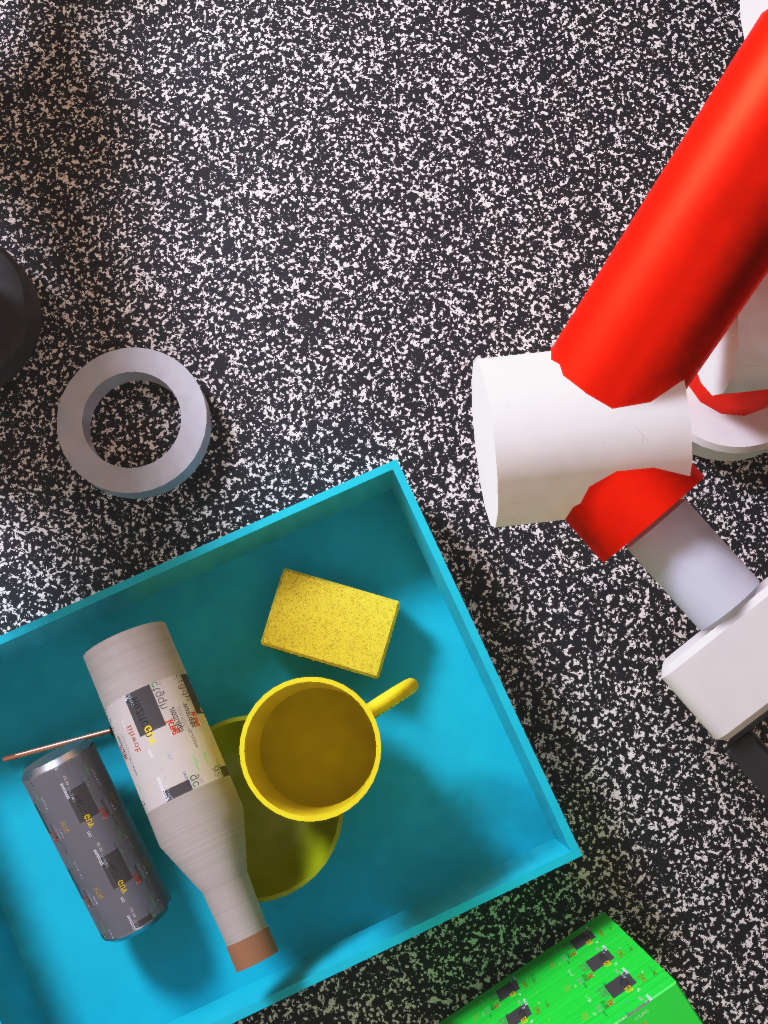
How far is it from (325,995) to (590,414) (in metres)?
0.469

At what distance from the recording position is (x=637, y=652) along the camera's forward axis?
842 mm

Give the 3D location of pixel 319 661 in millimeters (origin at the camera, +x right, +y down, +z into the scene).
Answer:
(-47, 109, 806)

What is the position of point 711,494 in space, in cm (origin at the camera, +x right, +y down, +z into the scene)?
(25.5, -1.4, 86.3)

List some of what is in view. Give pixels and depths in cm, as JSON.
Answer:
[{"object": "bottle", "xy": [181, 778], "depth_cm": 72.1}]

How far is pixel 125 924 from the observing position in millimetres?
756

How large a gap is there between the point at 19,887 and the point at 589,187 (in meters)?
0.700

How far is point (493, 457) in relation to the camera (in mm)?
635

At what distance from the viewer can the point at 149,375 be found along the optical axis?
33.80 inches

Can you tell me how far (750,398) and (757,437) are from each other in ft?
0.171

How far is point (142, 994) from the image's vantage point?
798 millimetres

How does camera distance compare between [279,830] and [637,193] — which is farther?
[637,193]

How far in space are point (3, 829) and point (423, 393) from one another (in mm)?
457

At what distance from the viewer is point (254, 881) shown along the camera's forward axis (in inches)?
31.02

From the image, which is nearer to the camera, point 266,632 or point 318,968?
point 318,968

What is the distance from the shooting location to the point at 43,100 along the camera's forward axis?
0.920 meters

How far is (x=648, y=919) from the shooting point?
0.809m

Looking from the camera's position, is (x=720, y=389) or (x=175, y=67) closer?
(x=720, y=389)
